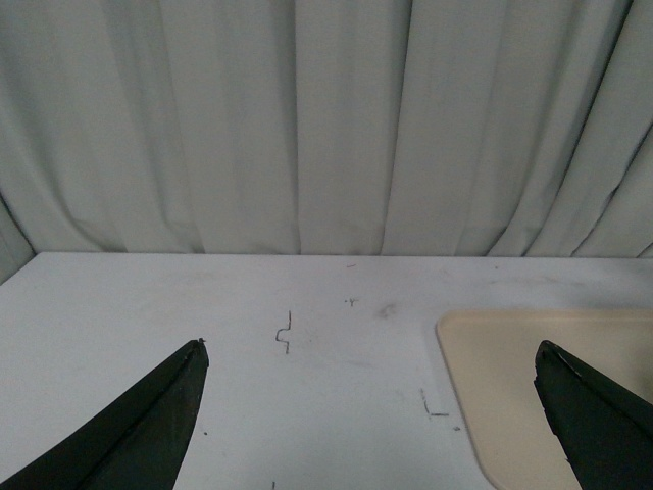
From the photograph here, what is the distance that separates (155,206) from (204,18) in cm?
25.1

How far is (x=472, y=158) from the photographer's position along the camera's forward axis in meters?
0.510

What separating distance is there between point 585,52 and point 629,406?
49.0 centimetres

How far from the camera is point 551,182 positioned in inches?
21.03

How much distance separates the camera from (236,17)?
0.420 metres

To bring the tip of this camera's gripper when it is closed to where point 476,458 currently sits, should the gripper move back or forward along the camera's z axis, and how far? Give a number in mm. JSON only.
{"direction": "forward", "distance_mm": 239}

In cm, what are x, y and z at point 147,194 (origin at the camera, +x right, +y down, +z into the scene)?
(-23.9, -7.6, 54.2)

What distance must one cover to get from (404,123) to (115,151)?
35.5 cm

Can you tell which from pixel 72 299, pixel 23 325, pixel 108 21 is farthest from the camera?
pixel 72 299

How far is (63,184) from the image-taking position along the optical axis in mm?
536

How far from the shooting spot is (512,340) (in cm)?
46.7

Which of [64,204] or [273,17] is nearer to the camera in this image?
[273,17]

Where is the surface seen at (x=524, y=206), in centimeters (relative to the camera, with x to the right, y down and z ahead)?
(27.2, -6.1, 55.5)

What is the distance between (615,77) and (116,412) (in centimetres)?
56.4

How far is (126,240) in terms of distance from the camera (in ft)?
1.944

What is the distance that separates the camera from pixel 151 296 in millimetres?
530

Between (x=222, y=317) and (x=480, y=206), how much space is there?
14.73 inches

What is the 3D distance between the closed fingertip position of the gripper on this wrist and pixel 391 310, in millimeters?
420

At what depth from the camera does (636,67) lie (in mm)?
439

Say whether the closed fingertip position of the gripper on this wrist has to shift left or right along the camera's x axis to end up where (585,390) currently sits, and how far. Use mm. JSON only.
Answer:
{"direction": "right", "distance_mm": 44}

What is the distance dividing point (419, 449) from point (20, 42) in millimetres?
575

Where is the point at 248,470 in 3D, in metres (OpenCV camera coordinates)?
(-0.064, 0.180, 0.332)

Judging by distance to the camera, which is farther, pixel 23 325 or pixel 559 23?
pixel 23 325

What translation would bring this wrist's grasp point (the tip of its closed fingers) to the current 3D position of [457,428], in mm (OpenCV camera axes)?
(110, 139, 265)

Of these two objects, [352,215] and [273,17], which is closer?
[273,17]

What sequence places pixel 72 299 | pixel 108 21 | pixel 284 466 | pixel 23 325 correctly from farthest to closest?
pixel 72 299, pixel 23 325, pixel 108 21, pixel 284 466

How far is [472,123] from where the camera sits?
0.481m
